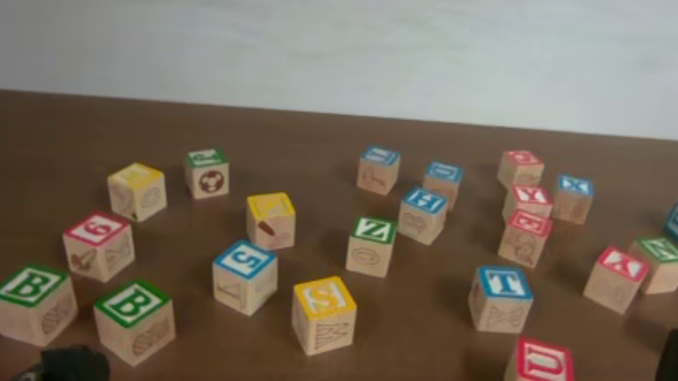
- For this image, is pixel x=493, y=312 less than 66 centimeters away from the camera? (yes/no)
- Yes.
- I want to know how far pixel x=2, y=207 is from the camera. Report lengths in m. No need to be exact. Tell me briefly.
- Pixel x=2, y=207 sits 0.41 meters from the camera.
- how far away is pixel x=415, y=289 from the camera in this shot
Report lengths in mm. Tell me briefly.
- Pixel x=415, y=289 is at a depth of 370 millimeters.
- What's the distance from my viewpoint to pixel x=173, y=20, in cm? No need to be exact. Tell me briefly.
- The camera is separated from pixel x=173, y=20 by 56 centimeters.
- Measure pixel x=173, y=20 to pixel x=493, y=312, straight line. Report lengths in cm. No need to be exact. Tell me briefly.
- Taking depth into account, pixel x=173, y=20 and pixel x=493, y=312 are 44 centimeters apart.
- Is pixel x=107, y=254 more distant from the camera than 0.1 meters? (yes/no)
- Yes.
